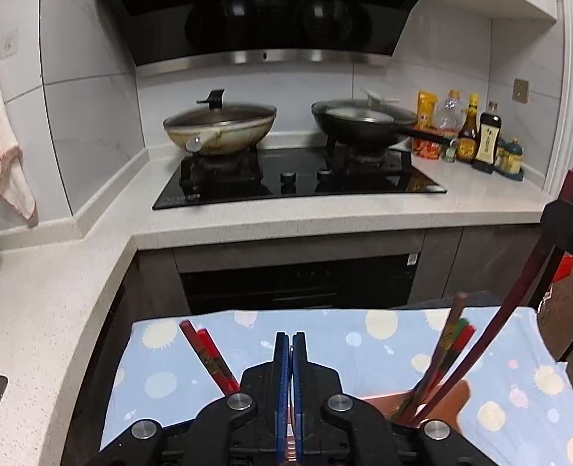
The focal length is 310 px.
| the spot at pixel (77,417) depth (from camera) | 0.291m |
| camera-to-spot at pixel (243,270) distance | 0.703m |
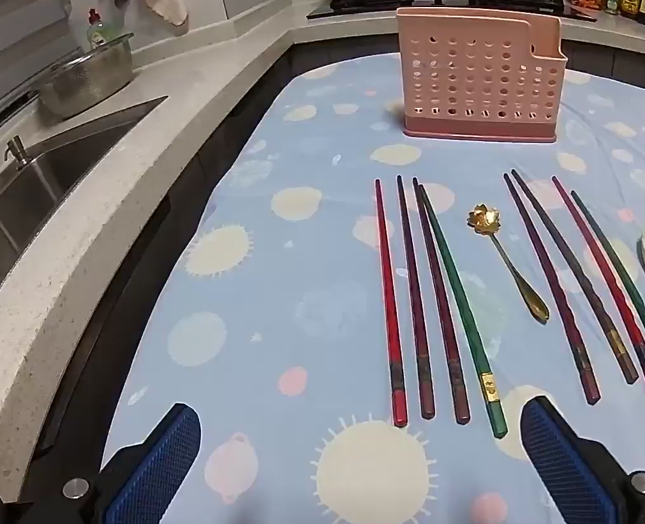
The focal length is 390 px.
| the spot at pixel (284,158) depth (from camera) | 0.437m |
| camera-to-spot at pixel (422,337) distance | 0.242m |
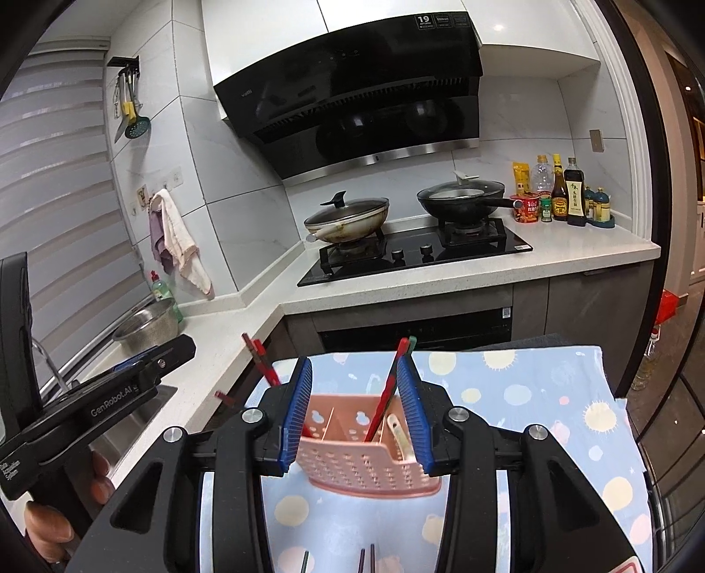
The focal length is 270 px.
| the spot at pixel (332,106) depth (from camera) | 0.801m |
| camera-to-spot at pixel (252,264) distance | 0.926m |
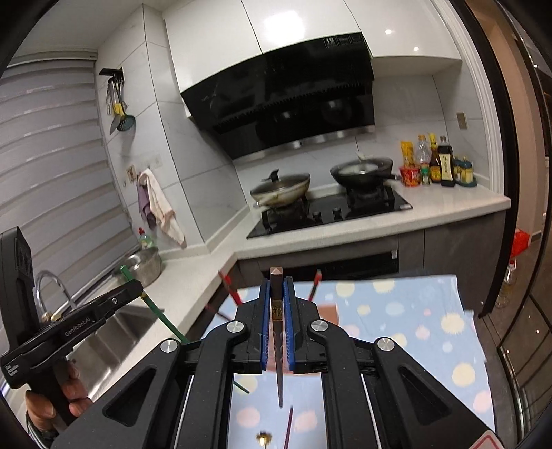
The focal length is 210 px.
| the spot at pixel (238,184) depth (from camera) | 1.389m |
| camera-to-spot at pixel (239,112) distance | 0.911m |
